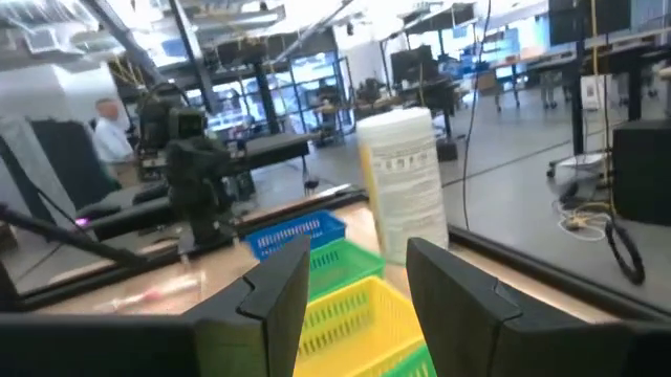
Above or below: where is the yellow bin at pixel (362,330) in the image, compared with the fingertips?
below
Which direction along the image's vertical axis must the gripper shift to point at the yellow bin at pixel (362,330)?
down
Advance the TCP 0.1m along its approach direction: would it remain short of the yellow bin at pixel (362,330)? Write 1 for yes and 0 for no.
1
